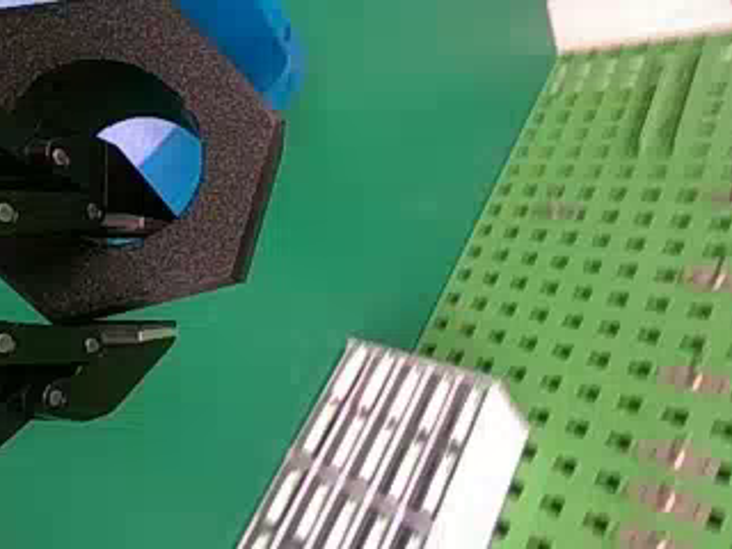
Measured from the camera, the farther of the spot at <614, 472> and the spot at <598, 28> is the spot at <598, 28>.
Measured from the camera, the farther of the spot at <99, 458> and the spot at <422, 431> is the spot at <422, 431>.
Measured from the camera, the farther of the spot at <239, 330> and the spot at <46, 511> is the spot at <239, 330>.
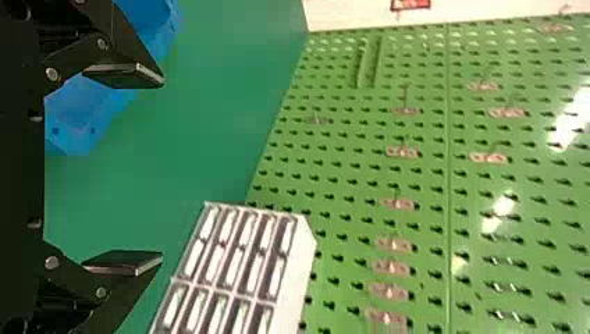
Measured from the camera, the farther of the spot at <365, 240> and the spot at <480, 313> is the spot at <365, 240>.
Measured from the camera, the farther of the spot at <152, 117> and the spot at <480, 284> is the spot at <480, 284>.
Measured from the camera, the farther of the spot at <50, 227> and the spot at <245, 240> is the spot at <245, 240>.
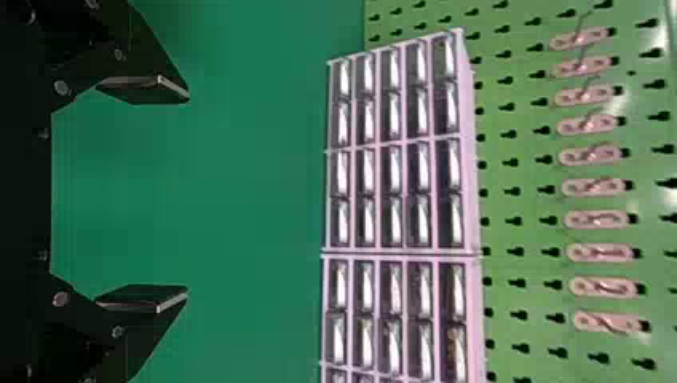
Measured from the camera, the farther of the spot at <198, 347> and the spot at <468, 78> is the spot at <468, 78>.
